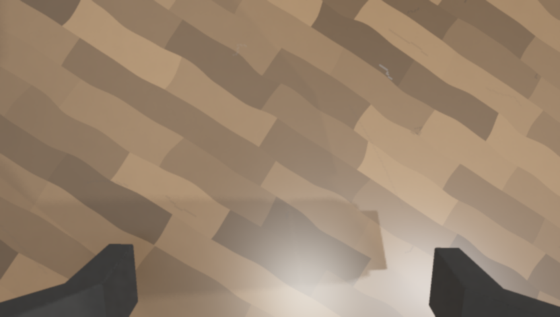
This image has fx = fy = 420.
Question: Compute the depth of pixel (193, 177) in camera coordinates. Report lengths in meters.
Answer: approx. 0.13 m

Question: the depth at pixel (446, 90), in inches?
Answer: approx. 6 in

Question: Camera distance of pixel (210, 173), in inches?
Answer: approx. 5 in

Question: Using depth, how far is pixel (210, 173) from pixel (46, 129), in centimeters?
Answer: approx. 5 cm

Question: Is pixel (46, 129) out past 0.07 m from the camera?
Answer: yes

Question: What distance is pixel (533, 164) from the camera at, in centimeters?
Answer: approx. 15 cm

